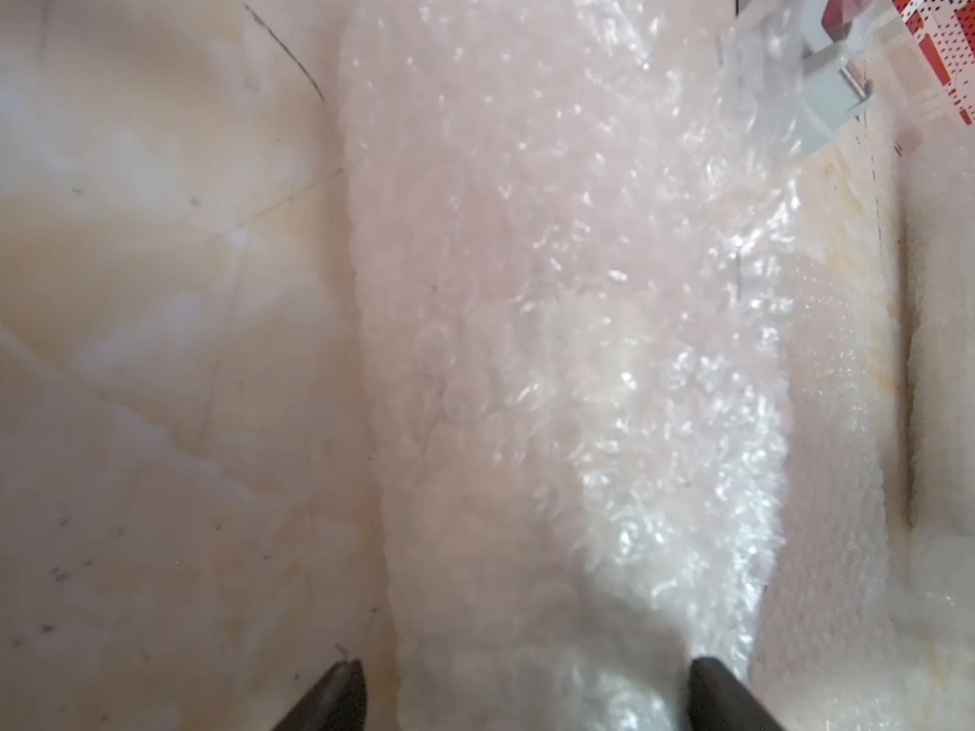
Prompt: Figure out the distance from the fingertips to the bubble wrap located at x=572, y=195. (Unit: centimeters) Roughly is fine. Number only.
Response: 9

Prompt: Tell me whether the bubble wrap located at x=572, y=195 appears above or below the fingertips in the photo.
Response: above

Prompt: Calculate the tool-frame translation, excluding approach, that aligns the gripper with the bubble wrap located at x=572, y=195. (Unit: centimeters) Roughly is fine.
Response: right by 1 and up by 8

